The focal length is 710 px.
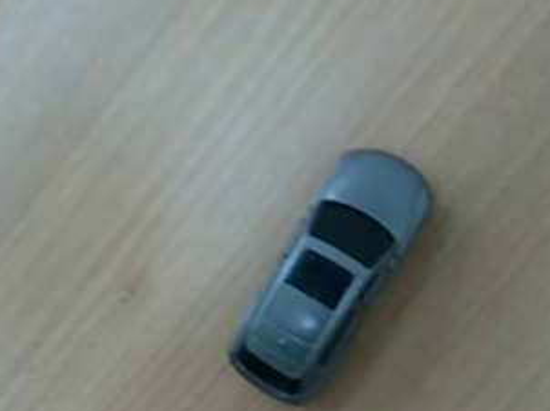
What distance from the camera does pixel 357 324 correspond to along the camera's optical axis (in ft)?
0.563

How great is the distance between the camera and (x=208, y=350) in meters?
0.192

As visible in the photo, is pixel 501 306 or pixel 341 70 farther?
pixel 341 70

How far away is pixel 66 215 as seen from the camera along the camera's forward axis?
0.688 feet

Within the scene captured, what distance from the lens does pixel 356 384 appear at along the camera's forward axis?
182 mm

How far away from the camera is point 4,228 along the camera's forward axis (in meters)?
0.214

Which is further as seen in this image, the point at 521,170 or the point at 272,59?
the point at 272,59

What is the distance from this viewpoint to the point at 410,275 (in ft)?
0.604

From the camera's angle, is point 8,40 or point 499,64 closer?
point 499,64

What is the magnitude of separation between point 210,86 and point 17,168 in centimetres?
6.6

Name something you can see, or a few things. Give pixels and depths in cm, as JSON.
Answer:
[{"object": "small grey toy car", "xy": [334, 273], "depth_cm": 16.7}]

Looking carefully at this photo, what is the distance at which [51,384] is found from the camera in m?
0.201

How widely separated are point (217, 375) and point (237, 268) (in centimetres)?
3.0

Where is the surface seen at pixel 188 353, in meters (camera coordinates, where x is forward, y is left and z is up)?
(0.193, 0.024, -0.041)

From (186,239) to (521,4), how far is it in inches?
4.30

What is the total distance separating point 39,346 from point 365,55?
0.412ft

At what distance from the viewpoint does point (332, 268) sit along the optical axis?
167mm

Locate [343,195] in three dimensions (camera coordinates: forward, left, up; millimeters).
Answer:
(174, -17, 2)
